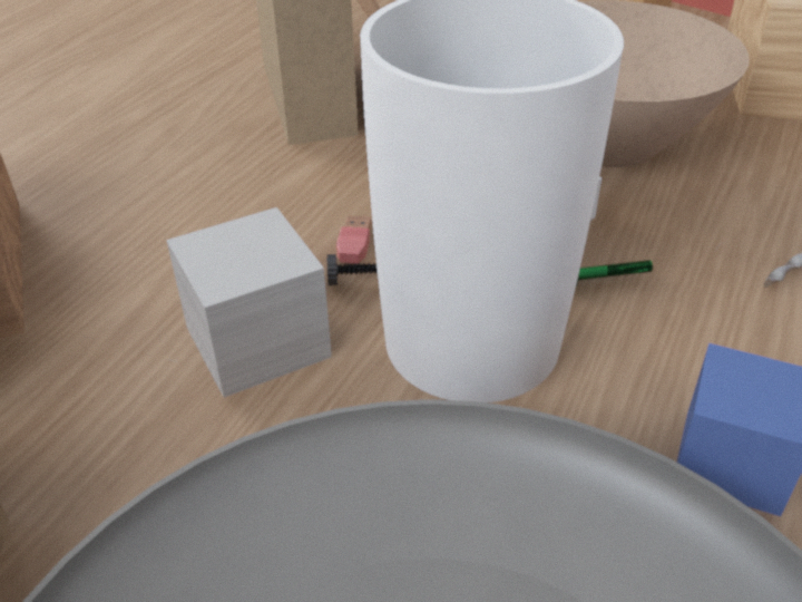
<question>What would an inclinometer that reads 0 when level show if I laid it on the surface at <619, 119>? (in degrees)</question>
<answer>63 deg</answer>
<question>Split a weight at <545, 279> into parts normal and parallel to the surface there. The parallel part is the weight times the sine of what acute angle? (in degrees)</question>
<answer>88 deg</answer>
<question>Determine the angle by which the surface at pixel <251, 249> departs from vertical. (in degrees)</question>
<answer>90 deg</answer>
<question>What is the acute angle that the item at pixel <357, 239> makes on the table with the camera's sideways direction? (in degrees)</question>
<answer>83 deg</answer>
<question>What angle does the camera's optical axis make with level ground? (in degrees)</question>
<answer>40 deg</answer>
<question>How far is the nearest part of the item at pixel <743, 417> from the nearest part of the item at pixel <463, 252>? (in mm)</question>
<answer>52 millimeters</answer>
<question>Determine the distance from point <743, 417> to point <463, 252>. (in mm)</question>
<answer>106 millimeters</answer>
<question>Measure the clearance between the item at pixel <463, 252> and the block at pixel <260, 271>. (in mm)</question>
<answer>21 millimeters</answer>
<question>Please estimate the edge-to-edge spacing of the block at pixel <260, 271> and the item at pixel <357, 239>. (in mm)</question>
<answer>31 millimeters</answer>
